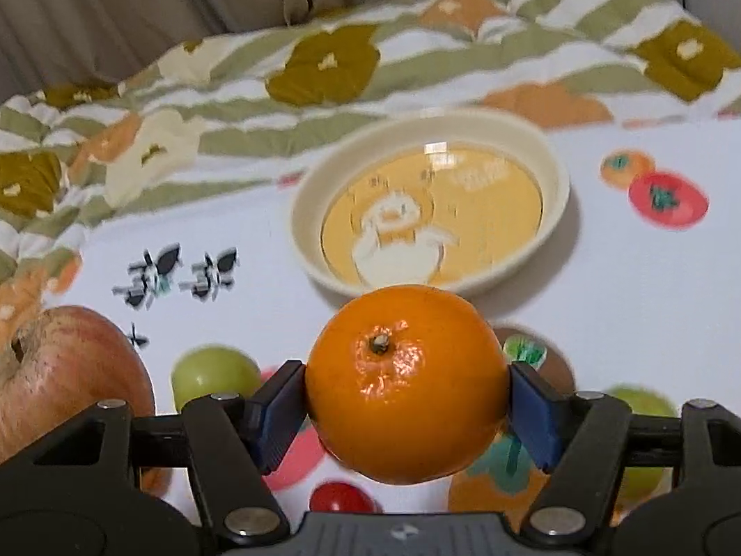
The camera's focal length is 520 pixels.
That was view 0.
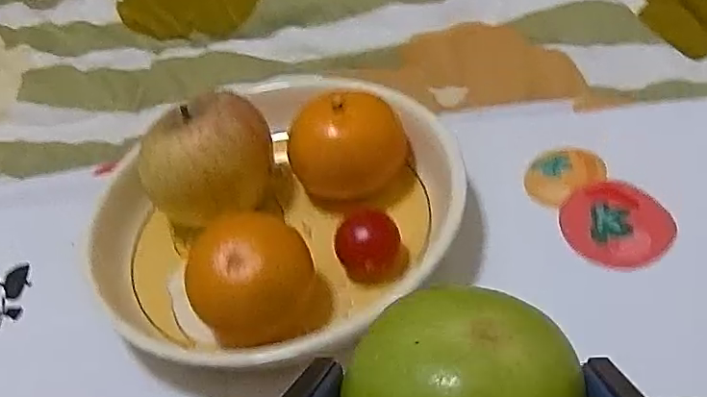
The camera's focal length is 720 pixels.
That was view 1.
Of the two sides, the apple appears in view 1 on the right.
